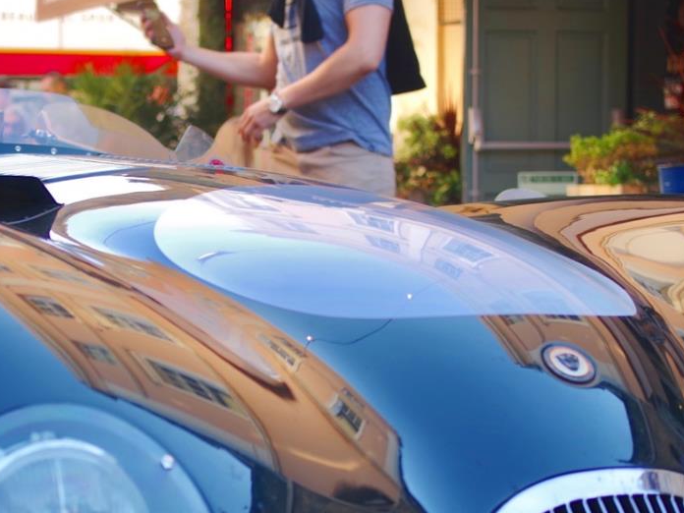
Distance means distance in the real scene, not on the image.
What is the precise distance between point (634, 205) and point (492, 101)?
753 cm

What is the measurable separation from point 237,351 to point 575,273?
2.25 ft

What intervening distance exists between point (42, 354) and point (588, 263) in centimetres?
109

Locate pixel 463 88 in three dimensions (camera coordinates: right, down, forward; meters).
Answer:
(0.75, -1.04, 10.42)

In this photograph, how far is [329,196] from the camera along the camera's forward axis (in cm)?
282

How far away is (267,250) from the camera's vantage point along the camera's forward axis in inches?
90.6

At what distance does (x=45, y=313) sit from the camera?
5.75 ft

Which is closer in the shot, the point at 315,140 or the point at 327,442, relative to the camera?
the point at 327,442

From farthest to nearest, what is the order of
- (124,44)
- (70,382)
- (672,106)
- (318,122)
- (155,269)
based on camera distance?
1. (124,44)
2. (672,106)
3. (318,122)
4. (155,269)
5. (70,382)

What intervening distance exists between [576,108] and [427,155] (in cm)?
110

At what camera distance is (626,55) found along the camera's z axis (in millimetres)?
10402

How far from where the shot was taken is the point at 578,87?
10377 millimetres

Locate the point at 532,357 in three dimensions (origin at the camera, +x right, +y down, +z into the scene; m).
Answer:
(0.23, 0.12, 2.02)

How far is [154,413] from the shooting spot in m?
1.63

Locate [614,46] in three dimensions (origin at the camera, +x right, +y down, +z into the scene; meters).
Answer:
(1.66, -1.28, 10.34)

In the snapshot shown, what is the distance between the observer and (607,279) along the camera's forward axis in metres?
2.42

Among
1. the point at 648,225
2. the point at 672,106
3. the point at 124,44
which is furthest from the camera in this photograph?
the point at 124,44

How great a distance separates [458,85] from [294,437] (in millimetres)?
9437

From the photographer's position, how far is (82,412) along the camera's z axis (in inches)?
62.2

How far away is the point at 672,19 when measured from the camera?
10.0 m

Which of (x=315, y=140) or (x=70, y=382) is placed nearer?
(x=70, y=382)

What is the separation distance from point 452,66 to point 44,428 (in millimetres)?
9716

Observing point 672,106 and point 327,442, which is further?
point 672,106
